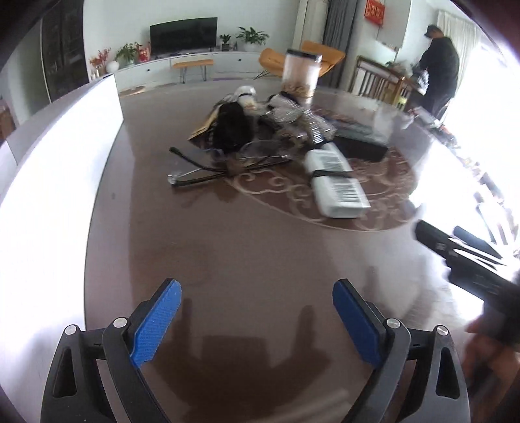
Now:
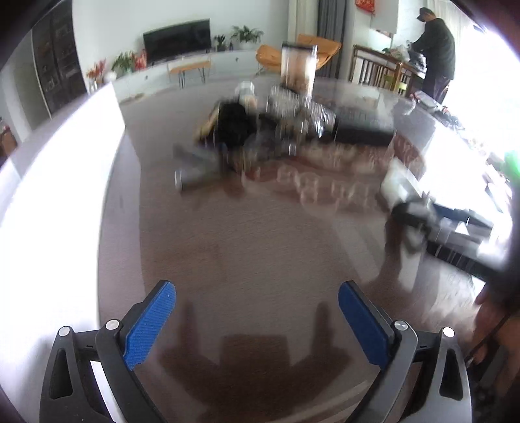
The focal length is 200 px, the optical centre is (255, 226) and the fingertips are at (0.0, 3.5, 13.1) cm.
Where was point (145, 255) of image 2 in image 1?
[134, 252]
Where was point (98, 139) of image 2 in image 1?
[94, 131]
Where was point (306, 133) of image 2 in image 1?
[303, 142]
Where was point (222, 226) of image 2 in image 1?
[212, 229]
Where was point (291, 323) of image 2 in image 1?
[274, 325]
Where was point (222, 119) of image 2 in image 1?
[220, 122]
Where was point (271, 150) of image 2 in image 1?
[267, 157]
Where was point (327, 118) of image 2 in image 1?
[324, 128]
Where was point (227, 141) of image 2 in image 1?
[223, 144]
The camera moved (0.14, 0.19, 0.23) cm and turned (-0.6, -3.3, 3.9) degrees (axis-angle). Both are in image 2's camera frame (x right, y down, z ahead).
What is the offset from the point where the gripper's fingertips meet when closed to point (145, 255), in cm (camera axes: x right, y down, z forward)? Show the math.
Match in image 1: (134, 252)
Lens distortion: too large to triangulate
Depth ≈ 15.0 cm
Right of the camera ≈ -9.3 cm
Down from the camera ≈ 2.4 cm
Offset = (right, down, depth) - fingertips = (-9.3, 2.4, 15.0) - (0.0, 3.5, 13.1) = (-9.3, -1.1, 1.9) cm
Would the fingertips close on that exact spot? no
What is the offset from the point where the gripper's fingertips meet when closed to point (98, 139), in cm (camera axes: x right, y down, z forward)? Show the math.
Match in image 1: (94, 131)
Lens distortion: too large to triangulate
Depth ≈ 18.6 cm
Right of the camera ≈ -20.8 cm
Down from the camera ≈ -11.6 cm
Offset = (right, down, depth) - fingertips = (-20.8, -11.6, 18.6) - (0.0, 3.5, 13.1) = (-20.8, -15.1, 5.5) cm
Would the fingertips close on that exact spot? no
